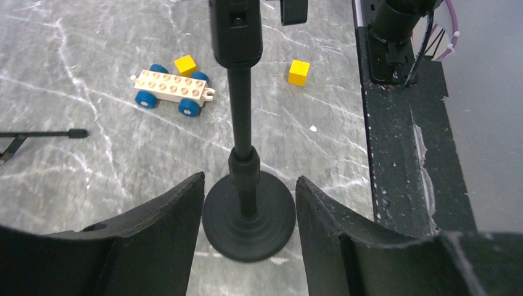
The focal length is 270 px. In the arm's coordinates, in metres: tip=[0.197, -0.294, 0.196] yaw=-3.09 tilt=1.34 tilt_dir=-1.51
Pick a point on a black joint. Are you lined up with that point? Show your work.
Black joint: at (244, 169)
Where the gripper would land, going straight down: (259, 230)
Error right in the picture ≈ -0.007 m
Error up in the picture ≈ 0.021 m
Picture right, in the arm's axes = (cos(yaw), sin(yaw)) = (cos(-3.09), sin(-3.09)) = (-0.999, -0.052)
Picture up, in the arm's axes = (-sin(yaw), cos(yaw)) = (0.052, -0.999)
Move = error right * picture right + error up * picture up = -0.007 * (-0.999, -0.052) + 0.021 * (0.052, -0.999) = (0.008, -0.021) m
Goal = tip + move = (0.197, -0.294) + (0.008, -0.021) = (0.205, -0.315) m
Length of the move = sqrt(0.008^2 + (-0.021)^2) = 0.022 m
Lined up (within 0.02 m)? 0.022 >= 0.02, so no
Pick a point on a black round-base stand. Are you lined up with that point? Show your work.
Black round-base stand: at (247, 238)
Where the gripper would land, going straight down: (259, 230)
Error right in the picture ≈ -0.014 m
Error up in the picture ≈ -0.010 m
Picture right, in the arm's axes = (cos(yaw), sin(yaw)) = (cos(-3.09), sin(-3.09)) = (-0.999, -0.052)
Picture up, in the arm's axes = (-sin(yaw), cos(yaw)) = (0.052, -0.999)
Move = error right * picture right + error up * picture up = -0.014 * (-0.999, -0.052) + (-0.010) * (0.052, -0.999) = (0.013, 0.011) m
Goal = tip + move = (0.197, -0.294) + (0.013, 0.011) = (0.210, -0.283) m
Length of the move = sqrt(0.013^2 + 0.011^2) = 0.017 m
Lined up (within 0.02 m)? 0.017 < 0.02, so yes
